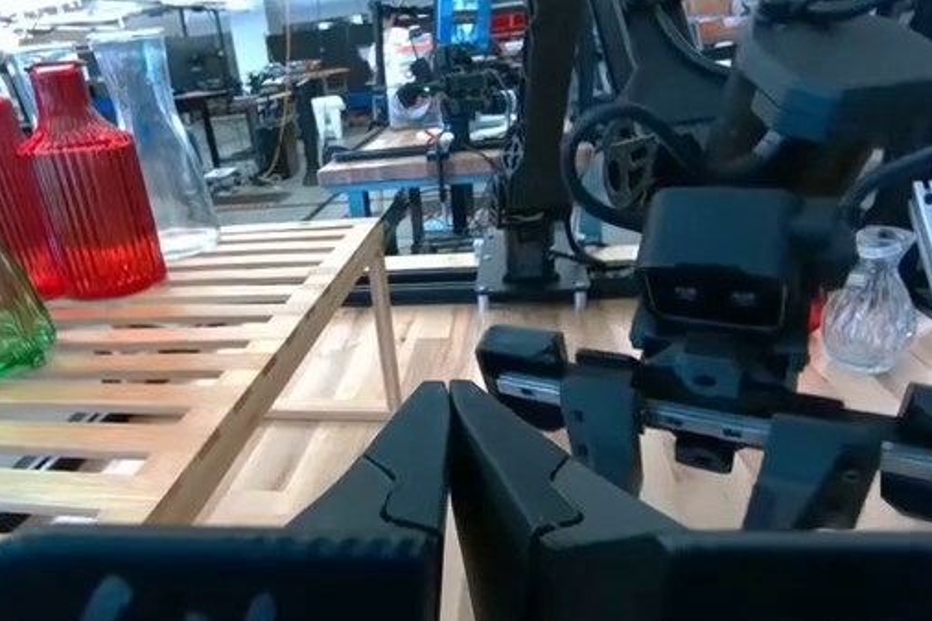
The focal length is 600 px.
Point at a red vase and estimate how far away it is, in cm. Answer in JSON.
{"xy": [81, 150], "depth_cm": 31.6}
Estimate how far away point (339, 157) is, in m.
1.910
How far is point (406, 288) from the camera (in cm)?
73.3
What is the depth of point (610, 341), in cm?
58.2
